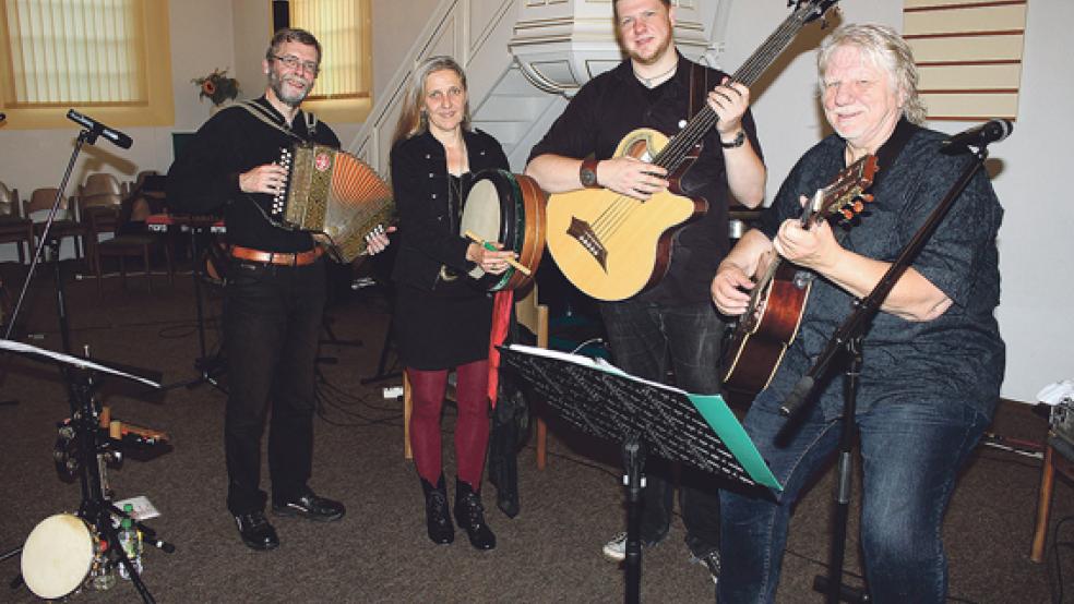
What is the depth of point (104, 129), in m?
3.77
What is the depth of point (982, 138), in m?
1.76
